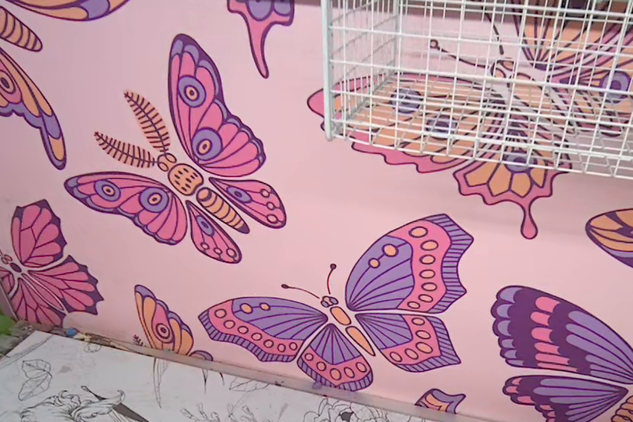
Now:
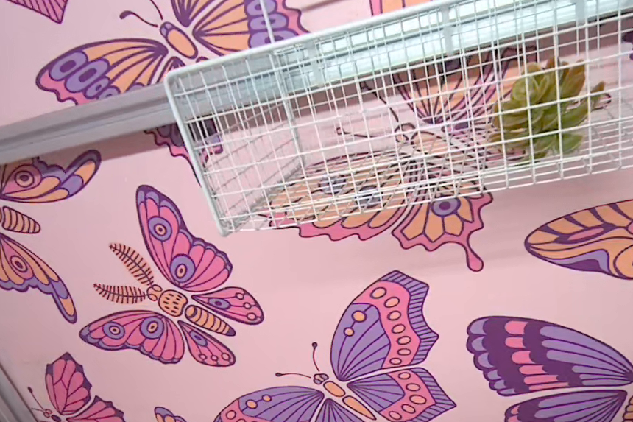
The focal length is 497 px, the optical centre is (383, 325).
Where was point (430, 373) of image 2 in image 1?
[445, 325]
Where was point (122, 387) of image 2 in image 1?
[102, 254]
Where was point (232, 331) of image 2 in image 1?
[246, 228]
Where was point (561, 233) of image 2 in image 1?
[627, 224]
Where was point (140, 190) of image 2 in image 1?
[178, 39]
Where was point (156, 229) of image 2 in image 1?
[186, 91]
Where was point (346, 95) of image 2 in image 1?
[447, 1]
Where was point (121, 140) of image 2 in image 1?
out of view
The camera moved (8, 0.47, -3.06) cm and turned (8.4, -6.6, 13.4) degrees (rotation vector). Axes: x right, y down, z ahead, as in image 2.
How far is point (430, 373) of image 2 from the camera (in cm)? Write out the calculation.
Match in image 1: (445, 325)
Lens distortion: small
Without the rotation = (445, 325) rotated by (-8.4, 6.6, -13.4) degrees = (512, 377)
Parallax in x = 512 - 430 = 82 px
Pixels from centre = 512 - 383 = 129 px
Depth = (focal length * move right - pixels from centre * move ahead) / parallax = (497 * 8 - 129 * (-3.06)) / 82 = (3976 - (-394.74)) / 82 = 4370.74 / 82 = 53.3 cm
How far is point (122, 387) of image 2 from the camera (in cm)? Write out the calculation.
Match in image 1: (102, 254)
Lens distortion: small
Without the rotation = (102, 254) rotated by (-8.4, 6.6, -13.4) degrees = (173, 385)
Parallax in x = 173 - 122 = 51 px
Pixels from centre = 173 - 383 = -210 px
Depth = (focal length * move right - pixels from centre * move ahead) / parallax = (497 * 8 - (-210) * (-3.06)) / 51 = (3976 - 642.6) / 51 = 3333.4 / 51 = 65.4 cm
